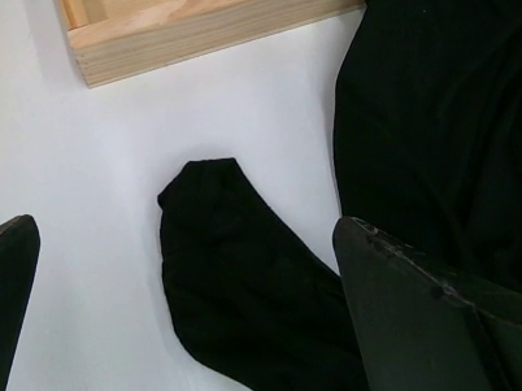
Relative to the end effector, the black garment @ 459,160 falls on the right.
The fingertips would come level with the black garment @ 459,160 after a forward move of 5.6 inches.
